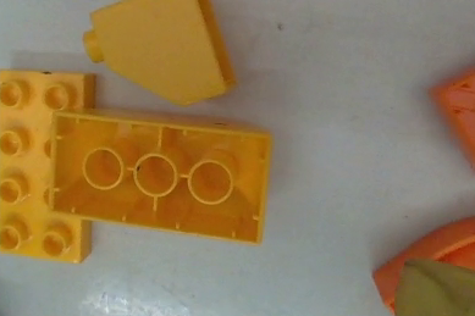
(1) Taking max over x of the image's centre point and the yellow sloped brick located at (159, 39), which would be picked, the object or the centre?
Solution: the centre
(2) Pushed sideways the long way to the frame's border, which border does the yellow sloped brick located at (159, 39) hit, left or right?
Solution: right
